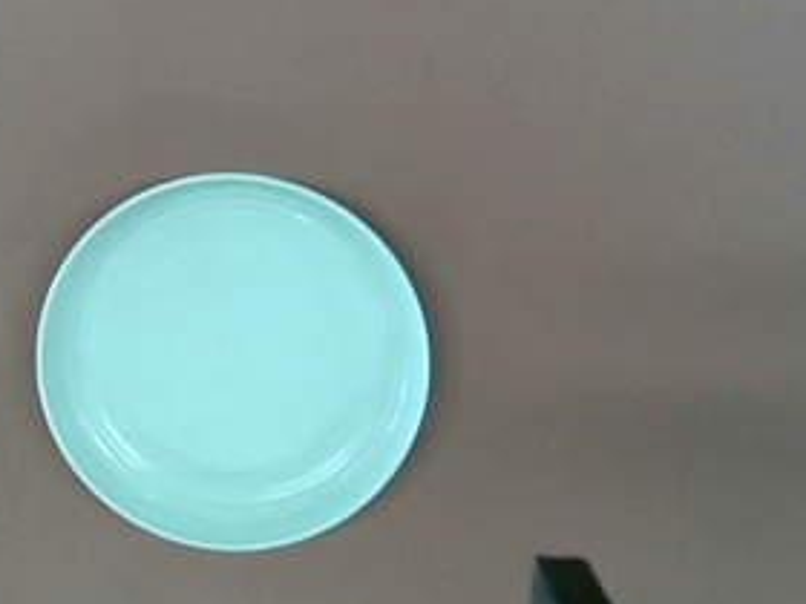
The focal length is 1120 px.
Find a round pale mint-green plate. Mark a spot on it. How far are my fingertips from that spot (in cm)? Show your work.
Where the fingertips would meet: pixel (213, 582), depth ~ 16.4 cm
Round pale mint-green plate: pixel (231, 337), depth ~ 57.9 cm
Ahead = object depth - fingertip depth = 57.9 - 16.4 = 41.5 cm
Right of the fingertips ~ -1.8 cm
Down from the fingertips ~ 2.4 cm
Total distance = sqrt(ahead**2 + right**2 + down**2) = sqrt(41.5**2 + (-1.8)**2 + 2.4**2) = 41.6 cm
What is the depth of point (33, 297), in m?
0.586
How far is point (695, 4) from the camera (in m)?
0.545
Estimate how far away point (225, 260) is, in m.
0.571
